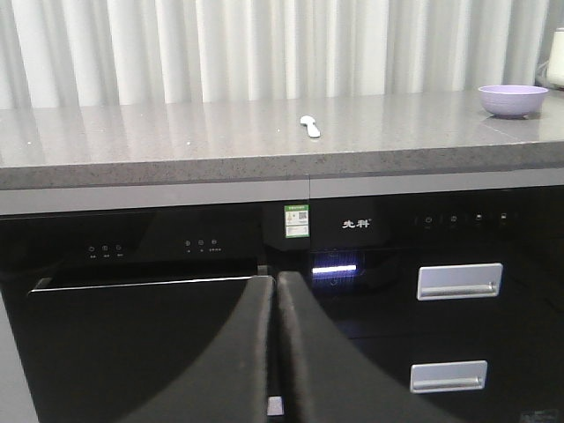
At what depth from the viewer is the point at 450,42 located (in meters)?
1.308

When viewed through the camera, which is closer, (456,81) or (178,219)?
(178,219)

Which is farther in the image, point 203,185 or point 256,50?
point 256,50

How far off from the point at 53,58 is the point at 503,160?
1.233 m

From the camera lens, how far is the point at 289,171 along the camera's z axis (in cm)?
75.3

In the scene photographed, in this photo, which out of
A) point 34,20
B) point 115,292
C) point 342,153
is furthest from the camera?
point 34,20

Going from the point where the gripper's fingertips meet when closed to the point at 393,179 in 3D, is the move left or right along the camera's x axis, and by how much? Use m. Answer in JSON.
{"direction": "right", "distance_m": 0.213}

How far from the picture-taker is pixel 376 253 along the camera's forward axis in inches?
32.51

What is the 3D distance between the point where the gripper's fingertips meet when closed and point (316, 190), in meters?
0.659

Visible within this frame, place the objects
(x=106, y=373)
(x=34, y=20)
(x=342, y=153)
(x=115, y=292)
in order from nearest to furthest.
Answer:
(x=342, y=153), (x=115, y=292), (x=106, y=373), (x=34, y=20)

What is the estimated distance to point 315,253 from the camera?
82.0 centimetres

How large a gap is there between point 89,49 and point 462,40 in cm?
109.8

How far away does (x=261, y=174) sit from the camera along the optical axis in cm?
75.4

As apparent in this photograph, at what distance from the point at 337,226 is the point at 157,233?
32.9 centimetres

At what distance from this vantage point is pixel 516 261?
843mm

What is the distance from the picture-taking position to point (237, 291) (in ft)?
2.701

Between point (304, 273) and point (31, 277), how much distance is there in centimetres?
50.2

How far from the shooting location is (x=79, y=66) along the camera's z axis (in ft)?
4.279

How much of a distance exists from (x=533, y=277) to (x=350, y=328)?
36.9 centimetres

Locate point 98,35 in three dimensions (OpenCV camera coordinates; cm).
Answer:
(-51.6, -46.3, 129.7)

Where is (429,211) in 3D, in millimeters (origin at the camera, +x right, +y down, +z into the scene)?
(287, 34, 799)

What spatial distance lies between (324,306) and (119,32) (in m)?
0.965

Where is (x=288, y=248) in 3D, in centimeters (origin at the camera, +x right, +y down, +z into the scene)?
(3.0, 10.6, 81.4)

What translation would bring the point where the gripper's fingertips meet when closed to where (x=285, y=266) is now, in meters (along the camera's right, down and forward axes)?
(0.023, 0.111, 0.707)

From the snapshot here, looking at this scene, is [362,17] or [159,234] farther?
[362,17]

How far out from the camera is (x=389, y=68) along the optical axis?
1329mm

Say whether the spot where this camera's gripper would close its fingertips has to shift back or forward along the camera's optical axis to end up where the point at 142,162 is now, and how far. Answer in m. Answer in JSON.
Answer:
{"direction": "forward", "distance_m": 0.617}
